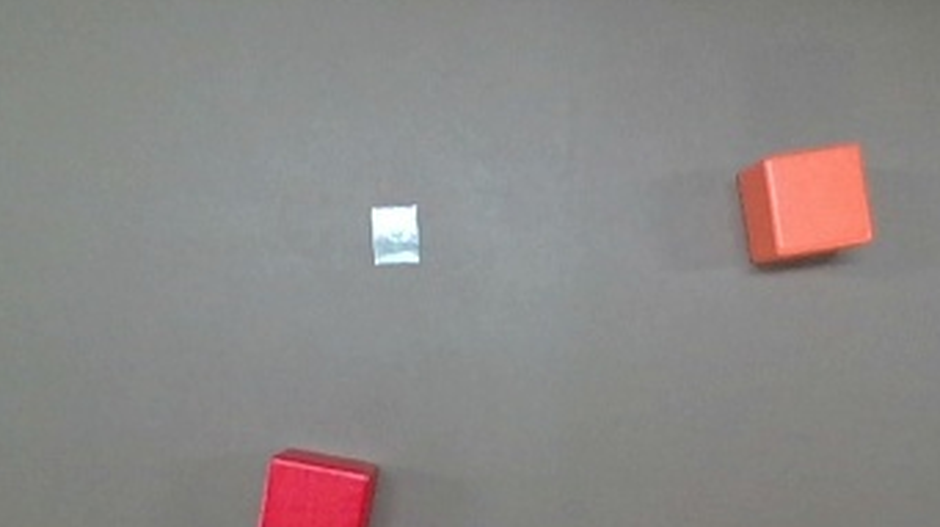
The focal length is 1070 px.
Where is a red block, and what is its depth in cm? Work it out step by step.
Position in the image: (321, 492)
Edge pixels: (262, 499), (368, 519)
Size in the image = √((368 - 262)² + (519 - 499)²) = 108 px
Physical size ≈ 5.2 cm
Depth = focal length × physical size / size in the image = 1070 × 5.2 / 108 = 51.5 cm
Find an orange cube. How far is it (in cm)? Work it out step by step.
Position in the image: (803, 200)
Edge pixels: (746, 213), (865, 194)
Size in the image = √((865 - 746)² + (213 - 194)²) = 121 px
Physical size ≈ 5.9 cm
Depth = focal length × physical size / size in the image = 1070 × 5.9 / 121 = 52.2 cm
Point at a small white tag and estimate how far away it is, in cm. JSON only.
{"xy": [392, 222], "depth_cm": 56.2}
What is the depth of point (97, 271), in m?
0.56
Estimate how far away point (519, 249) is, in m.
0.57
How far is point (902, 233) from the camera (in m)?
0.58
